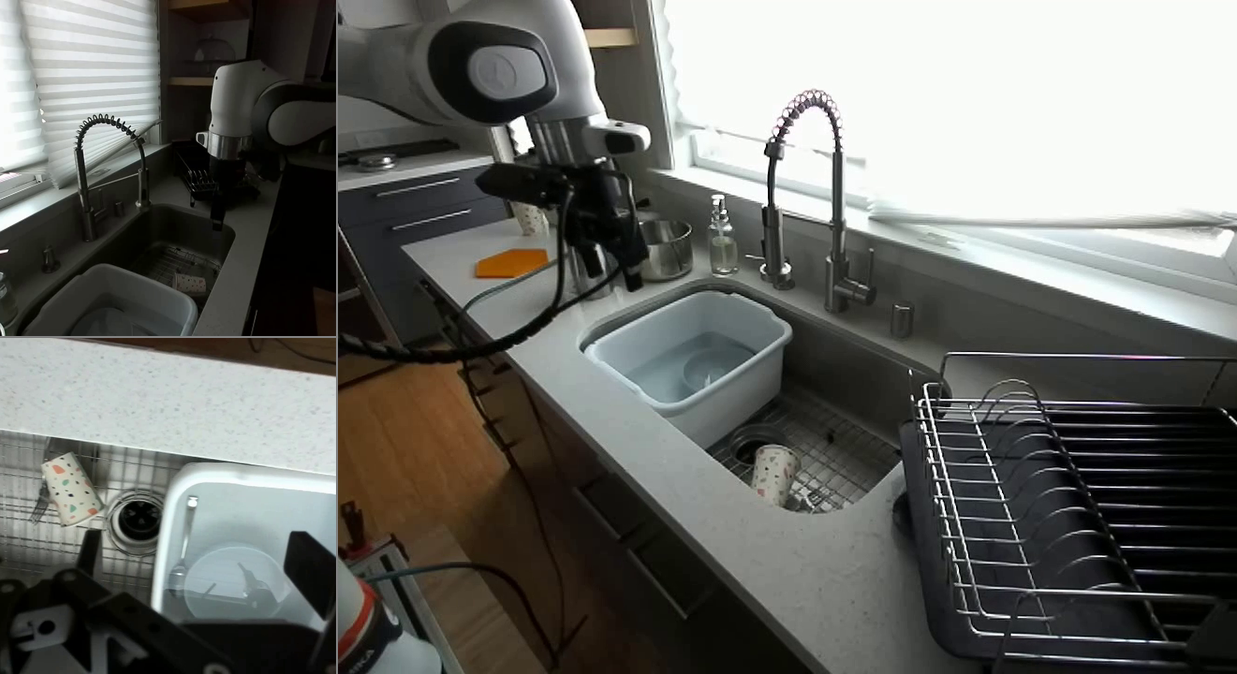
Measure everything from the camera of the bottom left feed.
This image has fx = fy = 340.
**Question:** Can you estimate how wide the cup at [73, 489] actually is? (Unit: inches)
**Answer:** About 2.8in across.

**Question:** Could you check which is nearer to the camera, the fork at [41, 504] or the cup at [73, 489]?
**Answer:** The nearer one is the cup.

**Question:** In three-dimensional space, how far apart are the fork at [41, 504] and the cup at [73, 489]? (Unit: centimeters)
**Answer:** It comes to 12.2cm.

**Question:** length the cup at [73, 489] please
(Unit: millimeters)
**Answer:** Maybe 112mm.

